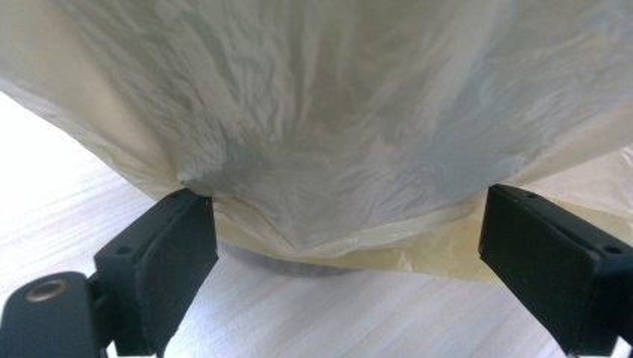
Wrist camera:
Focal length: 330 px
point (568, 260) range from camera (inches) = 2.6
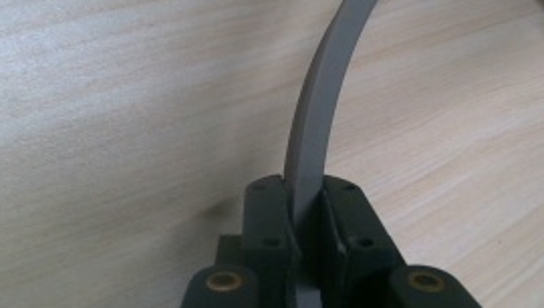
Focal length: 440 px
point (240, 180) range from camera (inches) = 4.9
